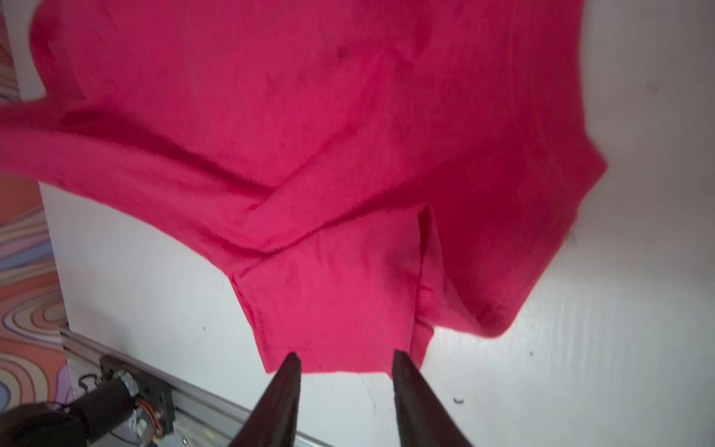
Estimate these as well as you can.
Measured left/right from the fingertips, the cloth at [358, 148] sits 11 millimeters to the right.
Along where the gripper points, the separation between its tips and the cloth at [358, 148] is 109 millimeters.
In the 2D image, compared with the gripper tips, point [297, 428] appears lower.
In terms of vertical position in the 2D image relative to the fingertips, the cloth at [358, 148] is further up.
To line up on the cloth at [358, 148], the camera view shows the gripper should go up.
